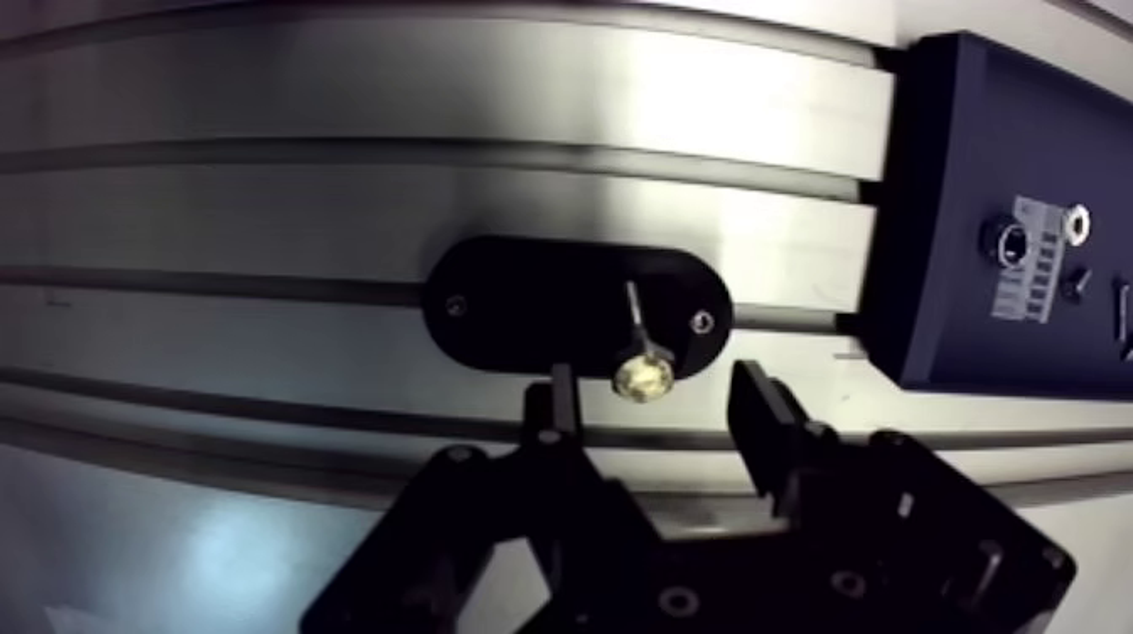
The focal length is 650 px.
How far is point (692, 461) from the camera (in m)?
0.242
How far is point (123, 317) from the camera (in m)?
0.224
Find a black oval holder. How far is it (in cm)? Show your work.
Position in the image: (504, 304)
Edges: (420, 299), (734, 318)
Size in pixels = √((734 − 420)² + (318 − 299)²) = 315 px
Physical size ≈ 10.6 cm
Distance from the camera = focal length × physical size / size in pixels = 650 × 10.6 / 315 = 21.9 cm
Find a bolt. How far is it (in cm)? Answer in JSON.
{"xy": [641, 371], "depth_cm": 17.5}
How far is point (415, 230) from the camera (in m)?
0.214
